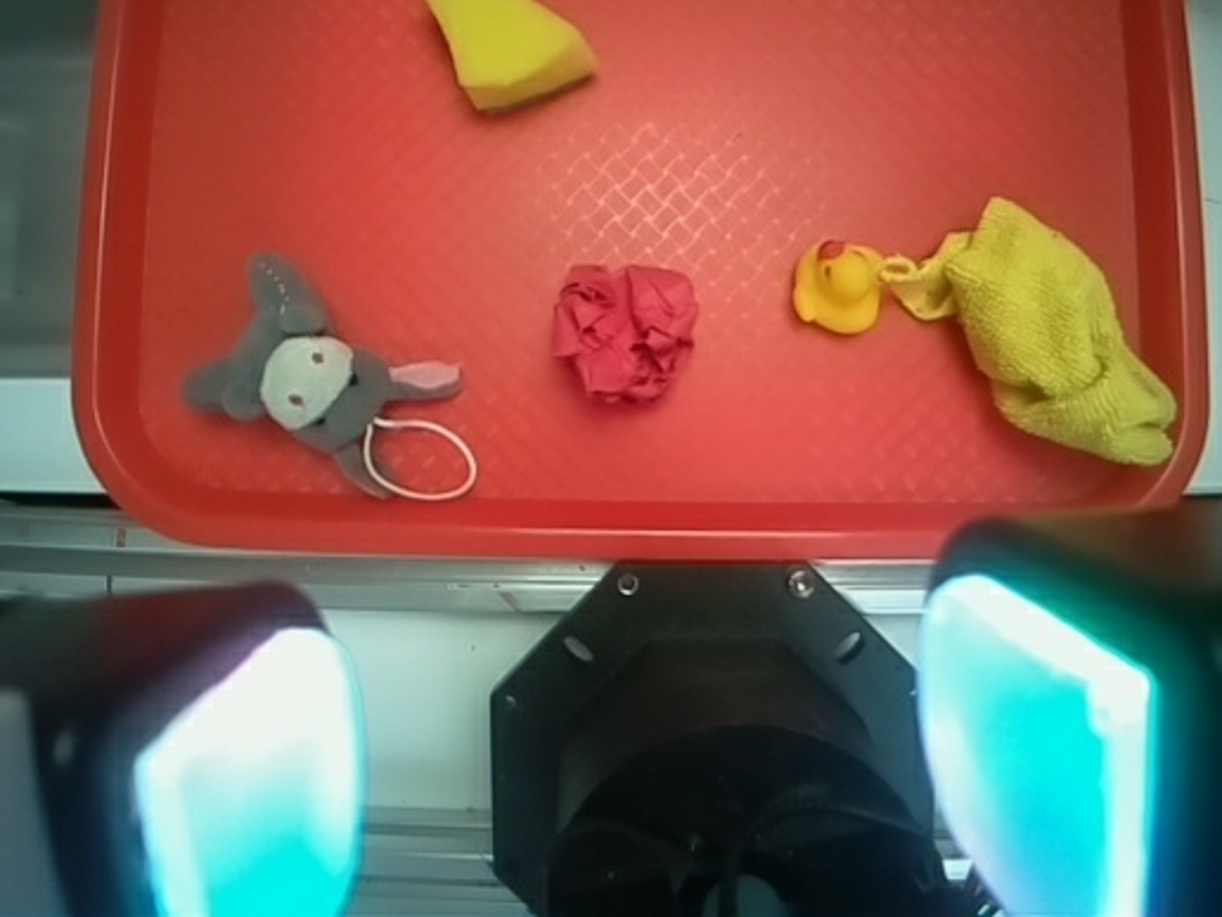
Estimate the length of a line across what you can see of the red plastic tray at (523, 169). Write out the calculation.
Physical size ≈ 41.9 cm
Edge pixels: (86, 169), (1194, 169)
Apparent size = 1194 - 86 = 1108 px
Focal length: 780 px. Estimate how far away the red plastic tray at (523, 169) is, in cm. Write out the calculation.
Depth = focal length * physical size / apparent size = 780 * 41.9 / 1108 = 29.5 cm
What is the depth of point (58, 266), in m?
0.302
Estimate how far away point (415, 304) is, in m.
0.293
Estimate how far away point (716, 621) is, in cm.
26.7
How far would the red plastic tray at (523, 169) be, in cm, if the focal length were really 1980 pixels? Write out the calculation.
Depth = focal length * physical size / apparent size = 1980 * 41.9 / 1108 = 74.9 cm
